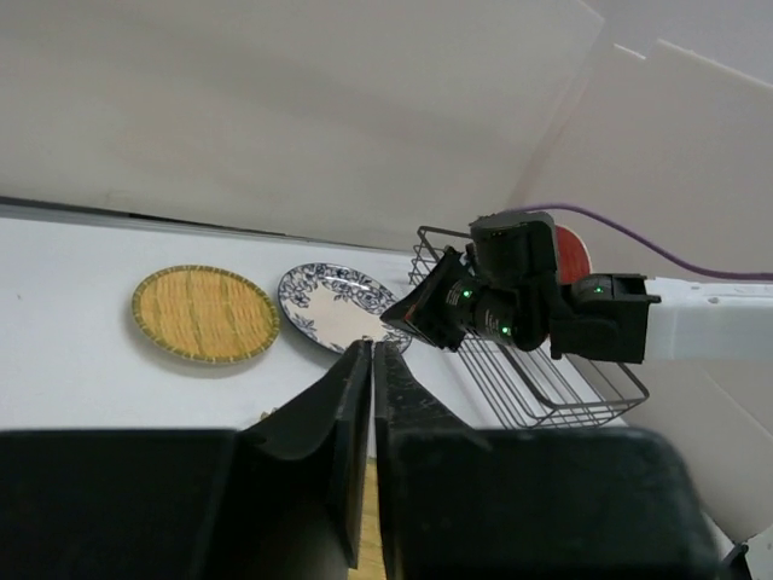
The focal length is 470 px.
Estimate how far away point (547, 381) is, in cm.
83.5
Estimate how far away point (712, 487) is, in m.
0.767
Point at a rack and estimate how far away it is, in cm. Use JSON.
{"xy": [529, 389], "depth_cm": 78.0}
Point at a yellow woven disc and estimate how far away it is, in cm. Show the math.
Location: (202, 313)
Opposite edges: (132, 300), (278, 327)
Span in the image = √((278 − 132)² + (327 − 300)²) = 148 px
Physical span ≈ 17.6 cm
Depth = focal length × physical span ÷ span in the image = 470 × 17.6 ÷ 148 = 55.9 cm
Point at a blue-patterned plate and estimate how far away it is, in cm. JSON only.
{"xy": [333, 302], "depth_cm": 73.3}
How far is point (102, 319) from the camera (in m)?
0.534
